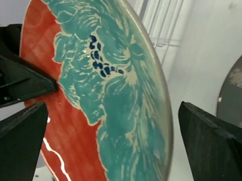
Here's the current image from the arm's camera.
The axial distance from the jaws to the plate near (102, 85) is four centimetres.
